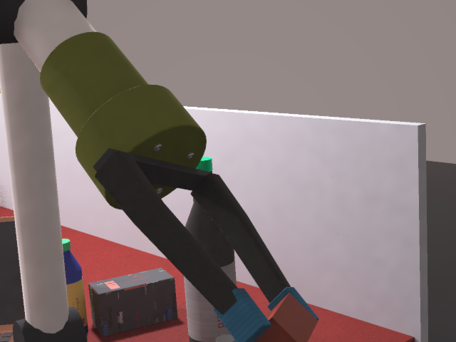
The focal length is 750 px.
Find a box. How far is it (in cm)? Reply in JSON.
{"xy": [132, 301], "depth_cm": 123.1}
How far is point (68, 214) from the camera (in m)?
1.884
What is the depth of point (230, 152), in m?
1.380
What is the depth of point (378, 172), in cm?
113.5
